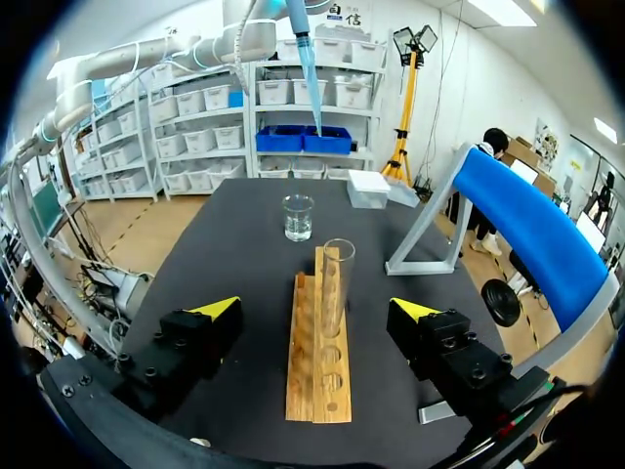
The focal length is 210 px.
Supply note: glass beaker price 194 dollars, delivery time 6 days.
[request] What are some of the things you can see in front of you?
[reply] Beaker, glass tube, wooden rack, pipette, shelves, storage bins
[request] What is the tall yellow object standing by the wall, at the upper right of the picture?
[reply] It is a yellow stand with work lights on top.
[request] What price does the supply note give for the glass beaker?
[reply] The note gives a price of 194 dollars for the glass beaker.
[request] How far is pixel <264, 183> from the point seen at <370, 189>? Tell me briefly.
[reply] It's about 35.9 cm.
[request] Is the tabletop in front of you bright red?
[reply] No, the tabletop is dark grey or black.
